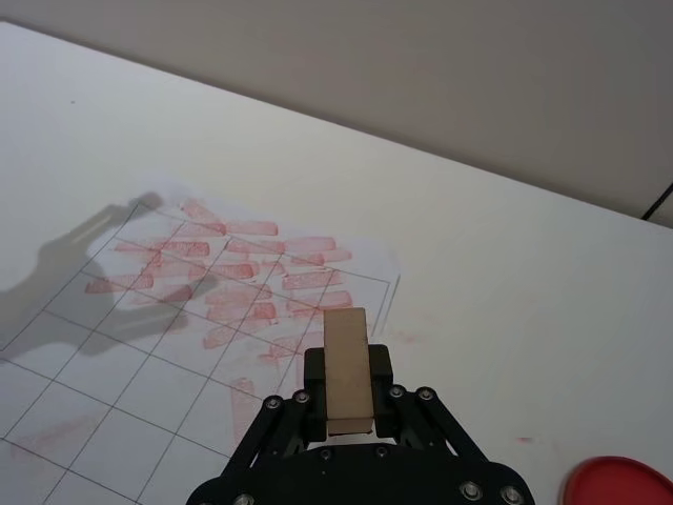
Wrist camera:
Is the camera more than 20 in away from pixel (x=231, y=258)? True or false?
false
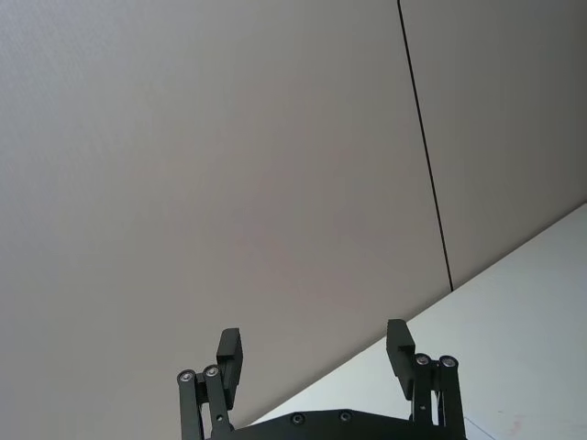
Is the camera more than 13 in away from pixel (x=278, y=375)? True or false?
true
